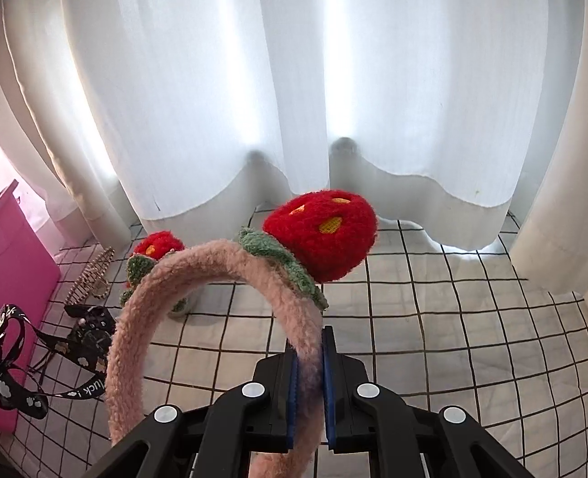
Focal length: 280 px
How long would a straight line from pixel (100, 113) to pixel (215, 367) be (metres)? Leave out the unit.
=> 0.258
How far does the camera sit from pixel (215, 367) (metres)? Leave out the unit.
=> 0.222
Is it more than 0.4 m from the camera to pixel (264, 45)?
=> no
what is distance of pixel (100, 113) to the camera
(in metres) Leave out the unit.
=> 0.194
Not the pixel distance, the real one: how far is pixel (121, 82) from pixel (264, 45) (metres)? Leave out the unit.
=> 0.125
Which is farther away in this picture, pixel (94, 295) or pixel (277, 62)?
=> pixel (94, 295)
